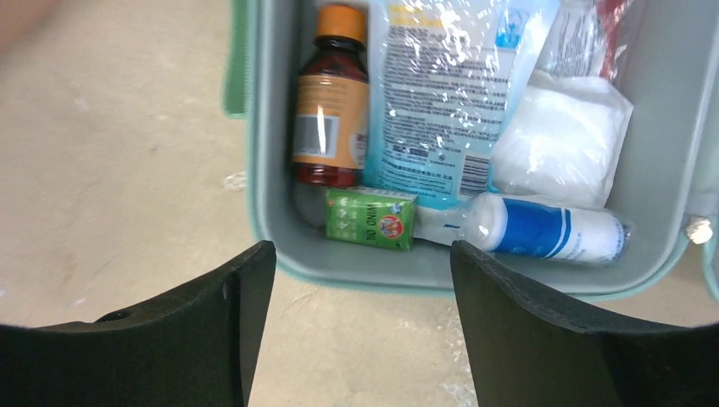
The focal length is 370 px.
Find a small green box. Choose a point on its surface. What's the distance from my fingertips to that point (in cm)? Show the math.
Where the fingertips would meet: pixel (362, 247), depth: about 15.0 cm
Small green box: pixel (370, 214), depth: about 22.3 cm
Forward = object depth - fingertip depth = 22.3 - 15.0 = 7.3 cm
Right of the fingertips: about 0.4 cm
Down from the fingertips: about -1.3 cm
Distance = sqrt(forward^2 + right^2 + down^2) = sqrt(7.3^2 + 0.4^2 + (-1.3)^2) = 7.4 cm
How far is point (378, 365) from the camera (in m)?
0.284
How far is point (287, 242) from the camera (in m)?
0.195
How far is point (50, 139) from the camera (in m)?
0.245
